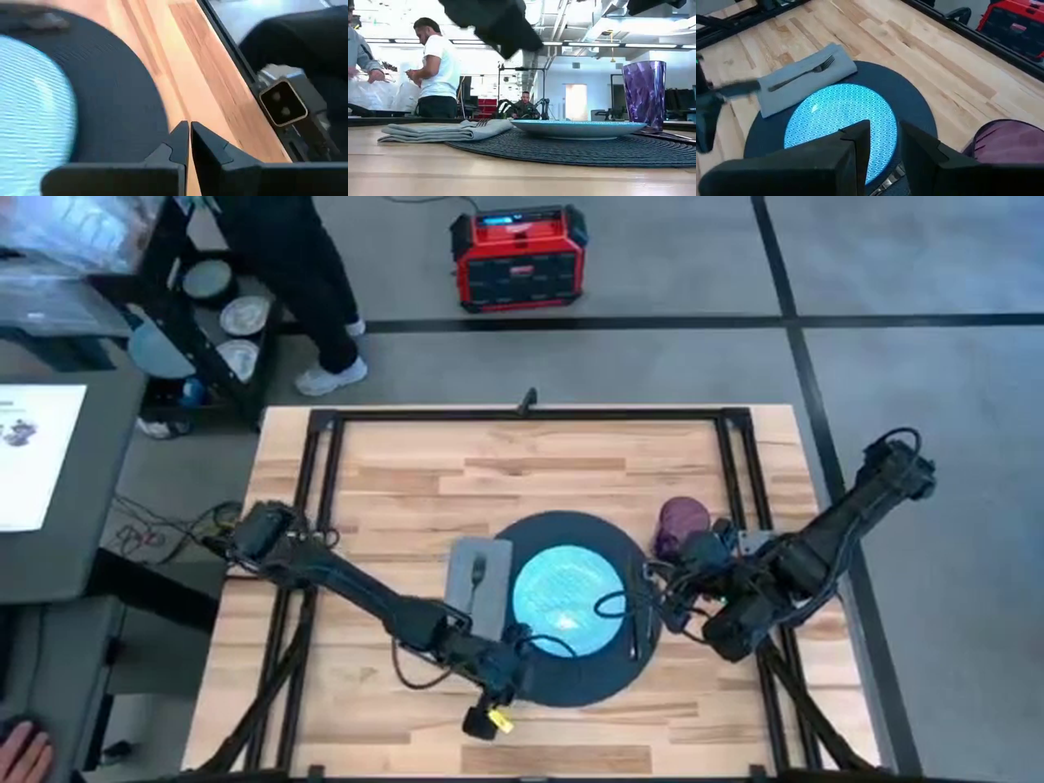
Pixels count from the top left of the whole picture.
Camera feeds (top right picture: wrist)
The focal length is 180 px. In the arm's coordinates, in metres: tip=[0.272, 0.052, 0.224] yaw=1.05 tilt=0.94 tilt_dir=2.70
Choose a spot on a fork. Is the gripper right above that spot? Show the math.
Fork: pixel (818, 69)
Going straight down, the gripper lands at: (889, 183)
Offset right in the picture ≈ -0.163 m
Offset up in the picture ≈ 0.260 m
Picture right, in the arm's axes = (cos(yaw), sin(yaw)) = (cos(1.05), sin(1.05)) = (0.498, 0.867)
Picture up, in the arm's axes = (-sin(yaw), cos(yaw)) = (-0.867, 0.498)
Move = offset right · picture right + offset up · picture up = -0.163 · (0.498, 0.867) + 0.260 · (-0.867, 0.498) = (-0.307, -0.012) m
New position = tip + move = (0.272, 0.052) + (-0.307, -0.012) = (-0.035, 0.040) m
Length of the move = √((-0.307)² + (-0.012)²) = 0.307 m
Lined up (within 0.02 m)? 0.307 ≥ 0.02, so no
